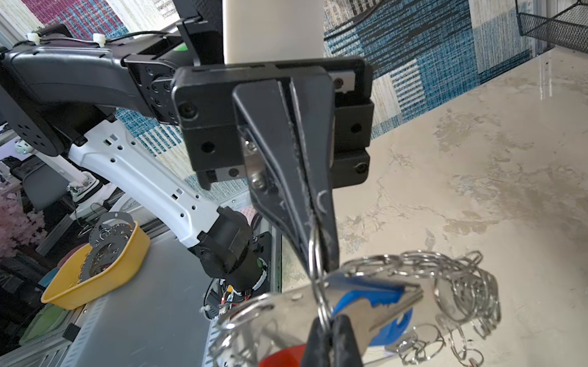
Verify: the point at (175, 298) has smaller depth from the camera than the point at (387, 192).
No
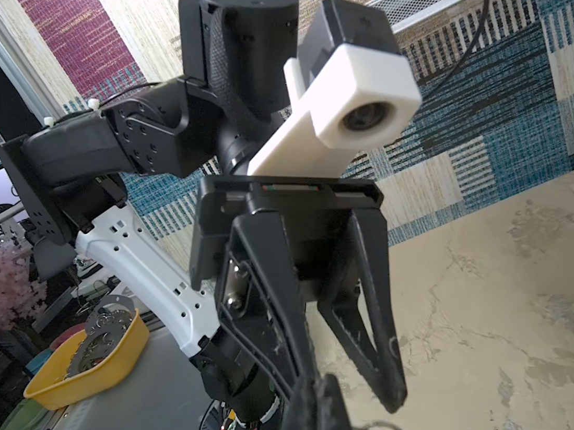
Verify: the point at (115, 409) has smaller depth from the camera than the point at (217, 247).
No
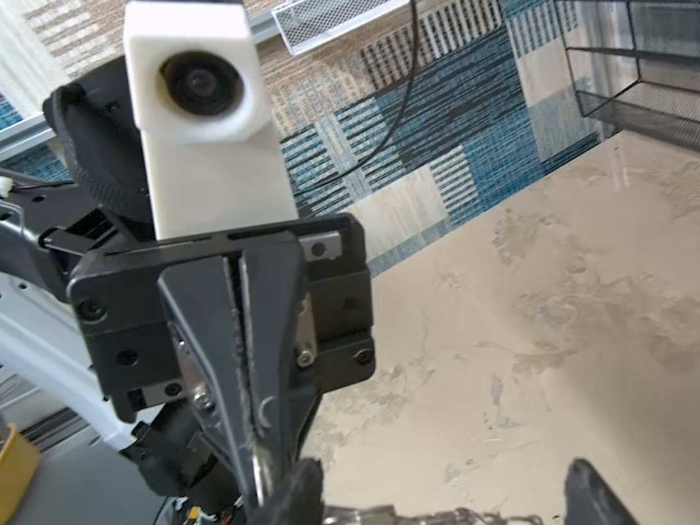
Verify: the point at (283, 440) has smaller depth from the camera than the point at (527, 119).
Yes
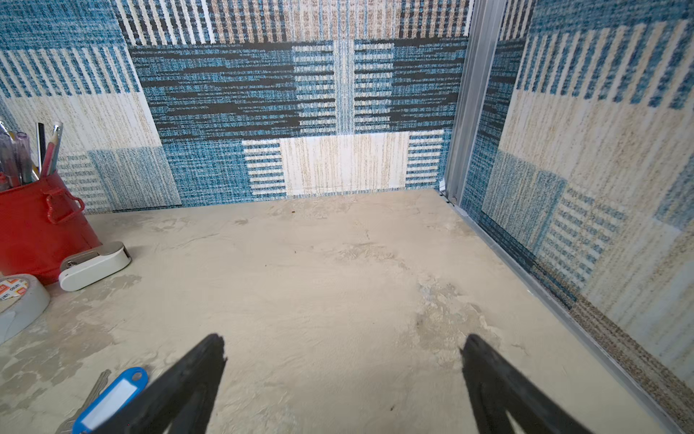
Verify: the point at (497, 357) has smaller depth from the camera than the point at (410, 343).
Yes
